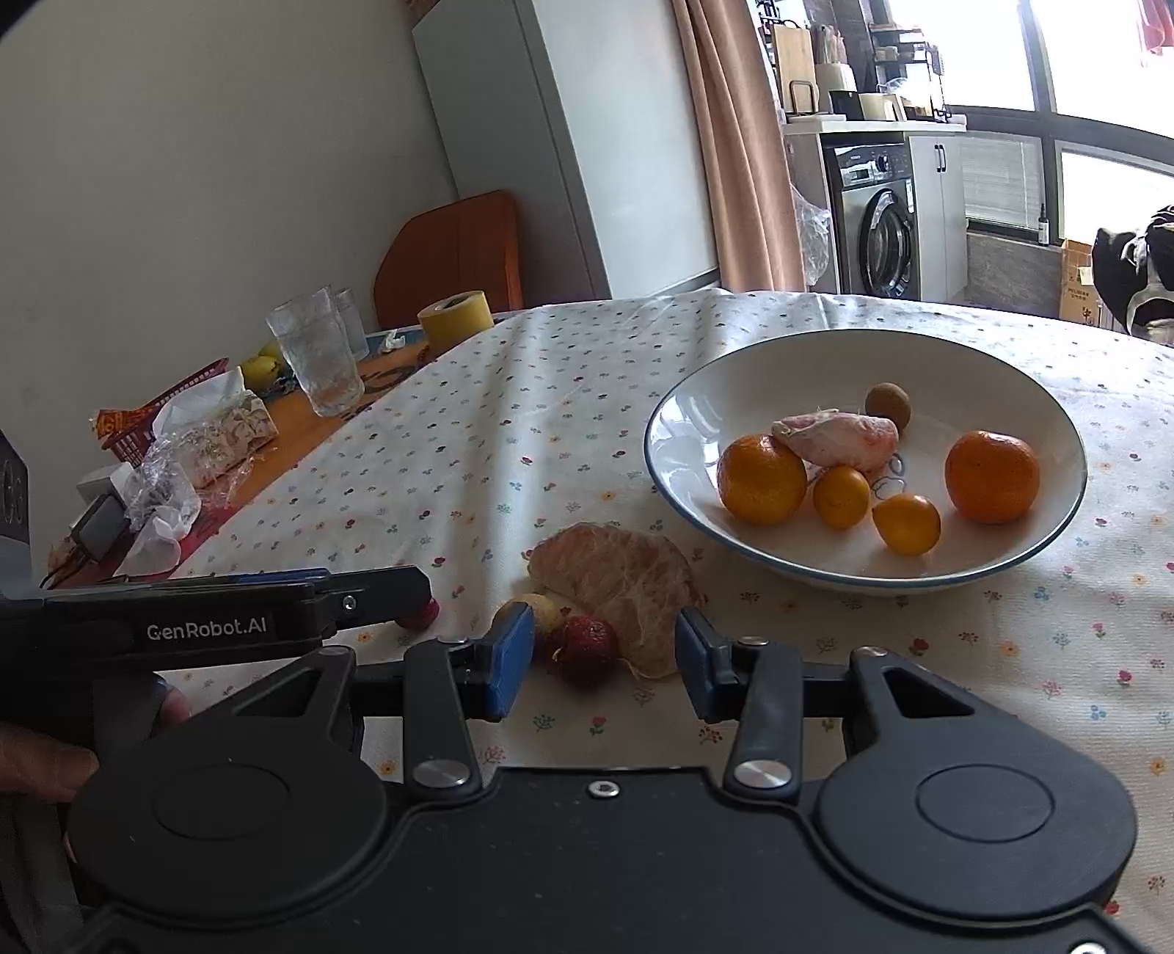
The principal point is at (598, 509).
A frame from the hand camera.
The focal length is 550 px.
Where is the yellow tape roll located with respect to the camera? Answer as x, y, z in centimeters, with axes x right, y up, z forward.
(-16.1, 17.9, 56.0)

